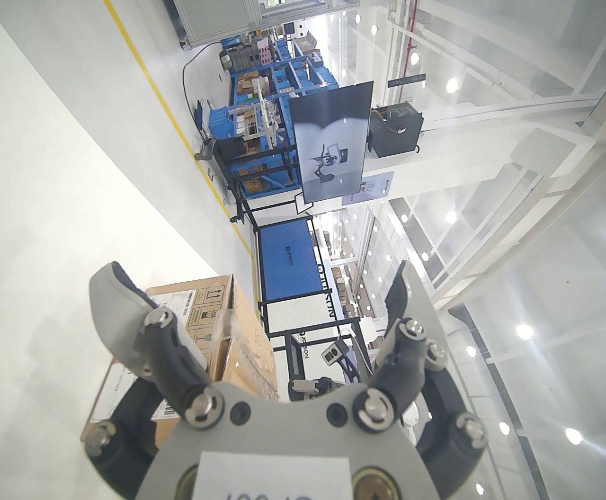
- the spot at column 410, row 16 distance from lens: 853 cm
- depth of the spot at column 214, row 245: 233 cm
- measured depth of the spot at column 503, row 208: 587 cm
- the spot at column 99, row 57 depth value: 116 cm
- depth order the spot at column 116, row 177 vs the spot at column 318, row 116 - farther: the spot at column 318, row 116
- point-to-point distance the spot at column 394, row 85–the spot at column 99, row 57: 335 cm
